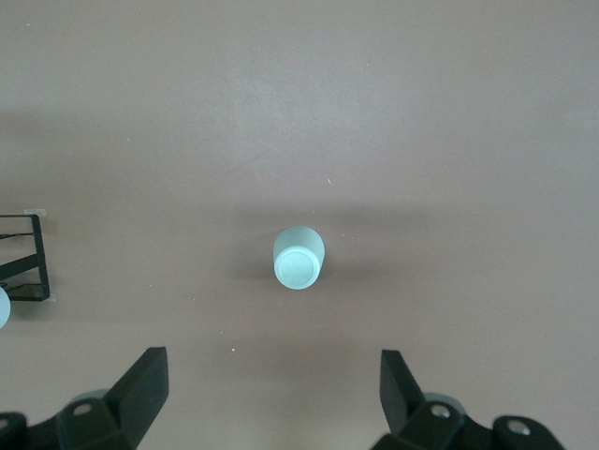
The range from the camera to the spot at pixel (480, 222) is 0.516 metres.
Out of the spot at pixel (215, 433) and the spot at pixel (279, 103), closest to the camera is the spot at pixel (279, 103).
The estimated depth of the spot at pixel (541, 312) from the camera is 0.540 metres.
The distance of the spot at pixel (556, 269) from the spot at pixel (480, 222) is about 0.137 metres.
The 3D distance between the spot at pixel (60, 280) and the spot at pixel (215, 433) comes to 0.347 metres.
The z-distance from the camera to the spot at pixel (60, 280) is 0.549 metres.
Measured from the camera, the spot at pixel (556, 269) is 0.526 metres away.
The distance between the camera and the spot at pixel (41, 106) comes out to 0.499 metres.
